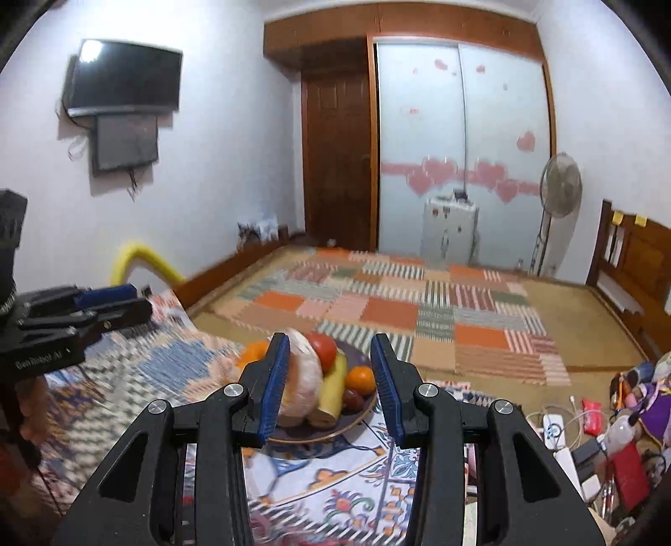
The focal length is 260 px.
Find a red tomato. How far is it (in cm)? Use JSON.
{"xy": [324, 349], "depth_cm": 28.5}
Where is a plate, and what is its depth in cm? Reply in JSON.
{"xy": [336, 429], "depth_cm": 23.7}
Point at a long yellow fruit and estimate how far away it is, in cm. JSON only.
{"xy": [334, 387], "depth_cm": 27.2}
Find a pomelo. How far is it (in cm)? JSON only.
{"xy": [302, 378], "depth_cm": 23.2}
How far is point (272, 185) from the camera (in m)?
2.438
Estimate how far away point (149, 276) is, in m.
1.267
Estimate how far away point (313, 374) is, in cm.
23.6
